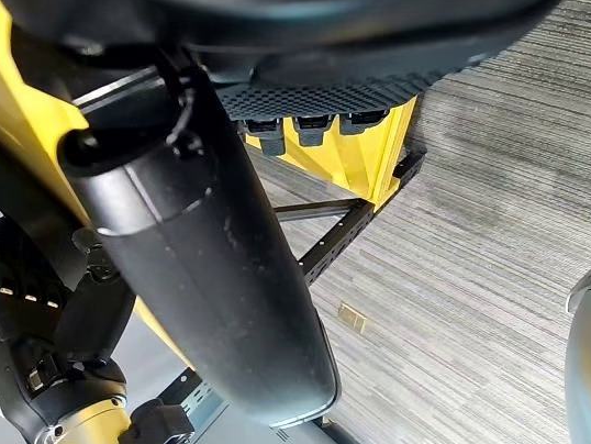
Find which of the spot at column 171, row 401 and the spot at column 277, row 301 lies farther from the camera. the spot at column 171, row 401
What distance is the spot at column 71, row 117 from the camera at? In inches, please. approximately 8.8 inches
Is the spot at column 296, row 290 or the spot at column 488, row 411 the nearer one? the spot at column 296, row 290
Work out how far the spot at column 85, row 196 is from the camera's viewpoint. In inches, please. approximately 2.3 inches
